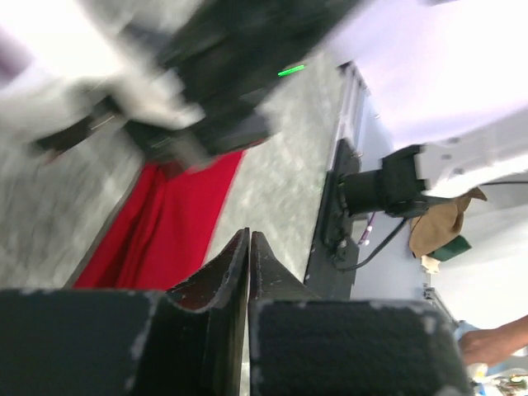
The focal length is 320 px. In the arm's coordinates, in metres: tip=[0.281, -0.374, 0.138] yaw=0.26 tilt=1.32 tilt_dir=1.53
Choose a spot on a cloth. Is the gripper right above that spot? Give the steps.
Cloth: at (154, 245)
Going straight down, the gripper lands at: (126, 256)
Offset right in the image ≈ 0.020 m
Offset up in the image ≈ 0.011 m
Image right, in the arm's axes = (cos(yaw), sin(yaw)) = (cos(0.26), sin(0.26)) = (0.966, 0.257)
Image up, in the arm's axes = (-sin(yaw), cos(yaw)) = (-0.257, 0.966)
Move = offset right × image right + offset up × image up = 0.020 × (0.966, 0.257) + 0.011 × (-0.257, 0.966) = (0.016, 0.016) m
New position = tip + move = (0.281, -0.374) + (0.016, 0.016) = (0.297, -0.358) m
Distance to move = √(0.016² + 0.016²) = 0.023 m
Lined up (within 0.02 m)? 0.023 ≥ 0.02, so no
